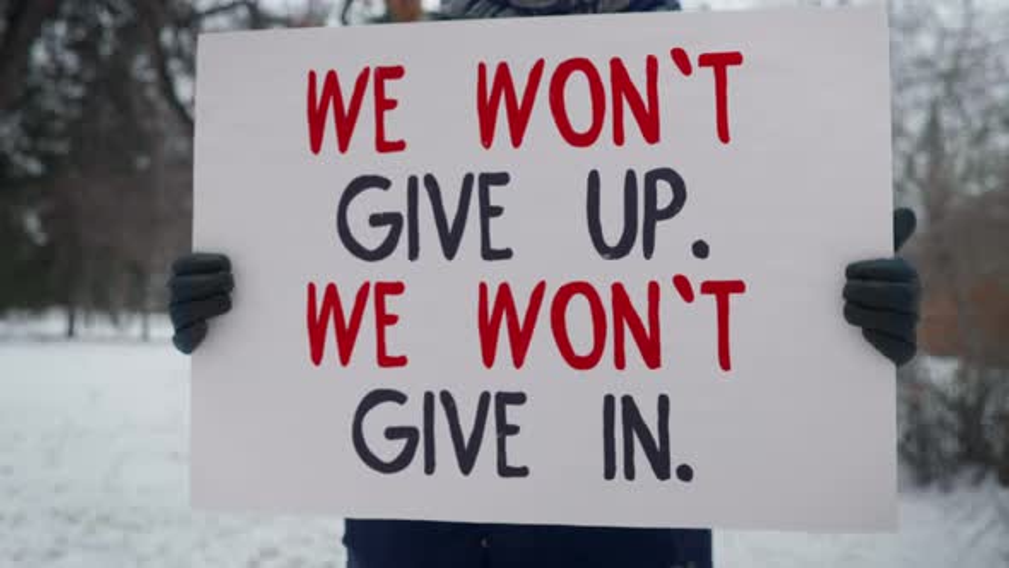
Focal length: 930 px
- the black glove at (886, 296) z-depth: 78.8 cm
